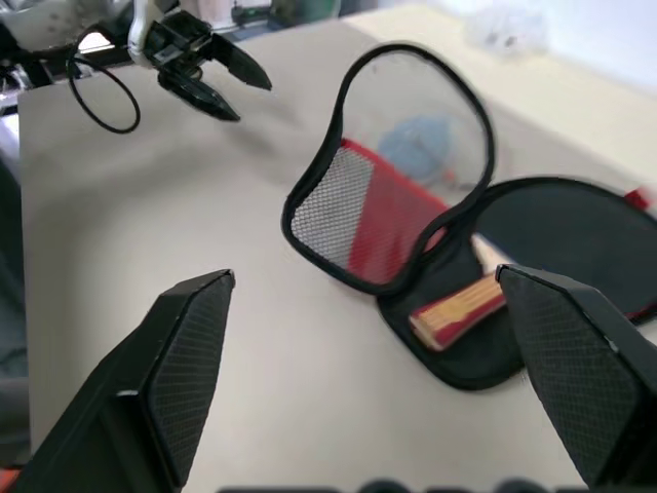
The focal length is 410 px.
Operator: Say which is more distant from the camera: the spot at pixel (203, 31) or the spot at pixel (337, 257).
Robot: the spot at pixel (203, 31)
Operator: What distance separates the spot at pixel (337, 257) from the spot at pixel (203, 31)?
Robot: ~10.2 in
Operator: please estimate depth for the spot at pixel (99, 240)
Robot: ~15.3 in
